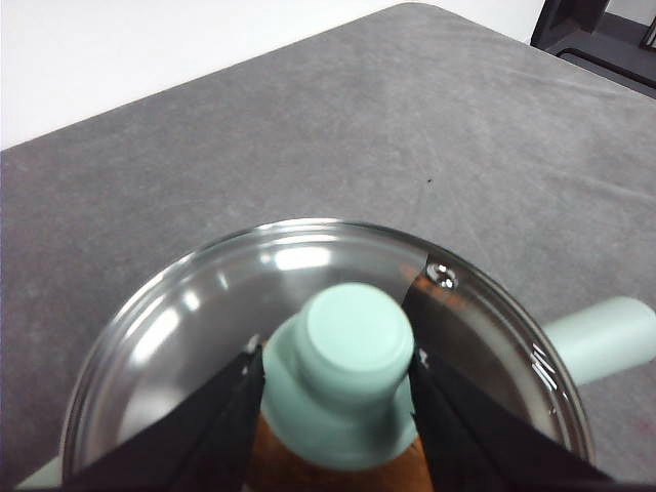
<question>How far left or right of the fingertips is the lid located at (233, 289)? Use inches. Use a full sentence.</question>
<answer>Taken left-right from the claw, the lid located at (233, 289) is located 1.7 in left.</answer>
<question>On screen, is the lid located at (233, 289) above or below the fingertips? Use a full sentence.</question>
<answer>In the image, the lid located at (233, 289) is above the fingertips.</answer>
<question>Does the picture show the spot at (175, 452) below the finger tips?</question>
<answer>Yes.</answer>
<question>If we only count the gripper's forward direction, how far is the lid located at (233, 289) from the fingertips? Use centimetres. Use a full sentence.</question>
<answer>For the fingertips to be even with the lid located at (233, 289), the arm must advance 6.8 cm.</answer>
